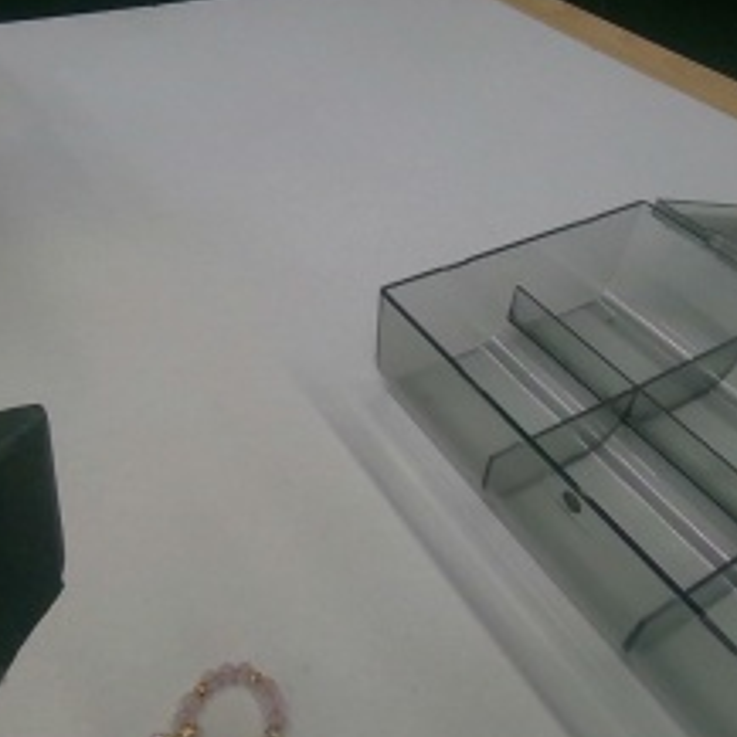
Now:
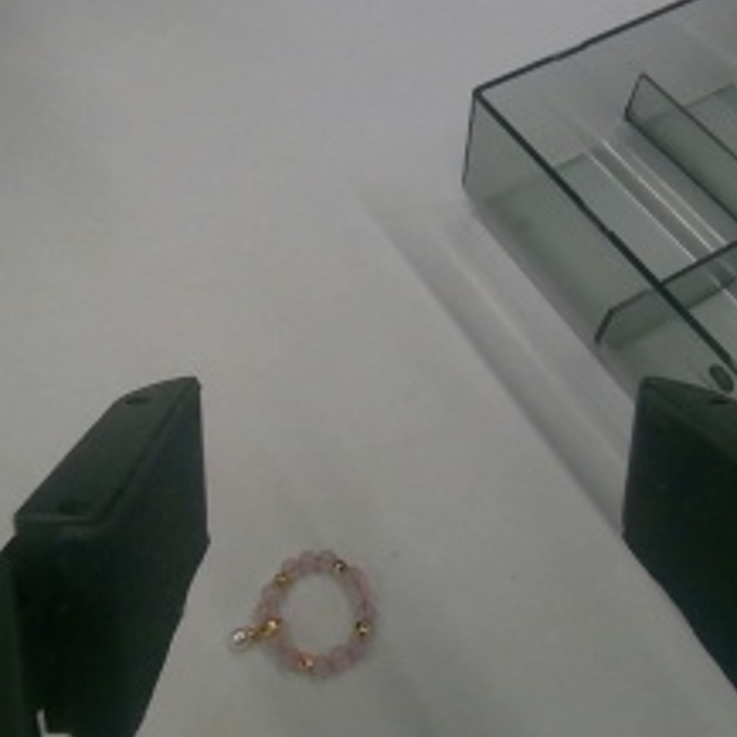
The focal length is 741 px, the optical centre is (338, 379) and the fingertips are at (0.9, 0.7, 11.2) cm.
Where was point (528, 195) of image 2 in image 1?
[430, 375]
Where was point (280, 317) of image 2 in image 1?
[214, 465]
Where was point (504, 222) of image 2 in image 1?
[411, 397]
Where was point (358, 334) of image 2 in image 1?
[283, 482]
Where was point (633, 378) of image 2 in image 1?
[518, 521]
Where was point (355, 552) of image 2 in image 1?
[270, 664]
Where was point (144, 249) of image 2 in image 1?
[100, 408]
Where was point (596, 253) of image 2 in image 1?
[480, 416]
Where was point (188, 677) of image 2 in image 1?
out of view
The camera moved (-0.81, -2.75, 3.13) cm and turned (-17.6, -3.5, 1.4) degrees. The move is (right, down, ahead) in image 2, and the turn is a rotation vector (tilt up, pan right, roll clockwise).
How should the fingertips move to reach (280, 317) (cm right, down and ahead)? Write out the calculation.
In image 1: (214, 465)
Lens distortion: small
With the camera's turn undone = (214, 465) rotated by (17.6, 3.5, -1.4) degrees = (259, 238)
Disparity in y = 238 - 317 = -79 px
Pixels from centre = 238 - 379 = -141 px
Depth = (focal length × move down - pixels from centre × move ahead) / disparity = (741 × (-2.75) - (-141) × 3.13) / (-79) = (-2037.75 - (-441.33)) / (-79) = -1596.42 / (-79) = 20.2 cm
Right of the camera = (x - centre x) × depth / focal length = (280 - 338) × 20.2 / 741 = -1.6 cm
Down from the camera = (y - centre y) × depth / focal length = (317 - 379) × 20.2 / 741 = -1.7 cm
From the fingertips = (right, down, depth) - fingertips = (-1.6, -1.7, 20.2) - (0.9, 0.7, 11.2) = (-2.5, -2.4, 9.0) cm
Is that point where the fingertips would close? no
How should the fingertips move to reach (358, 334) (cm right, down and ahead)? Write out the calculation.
In image 1: (283, 482)
Lens distortion: small
With the camera's turn undone = (283, 482) rotated by (17.6, 3.5, -1.4) degrees = (328, 253)
Disparity in y = 253 - 334 = -81 px
Pixels from centre = 253 - 379 = -126 px
Depth = (focal length × move down - pixels from centre × move ahead) / disparity = (741 × (-2.75) - (-126) × 3.13) / (-81) = (-2037.75 - (-394.38)) / (-81) = -1643.37 / (-81) = 20.3 cm
Right of the camera = (x - centre x) × depth / focal length = (358 - 338) × 20.3 / 741 = 0.5 cm
Down from the camera = (y - centre y) × depth / focal length = (334 - 379) × 20.3 / 741 = -1.2 cm
From the fingertips = (right, down, depth) - fingertips = (0.5, -1.2, 20.3) - (0.9, 0.7, 11.2) = (-0.4, -1.9, 9.1) cm
Is that point where the fingertips would close? no
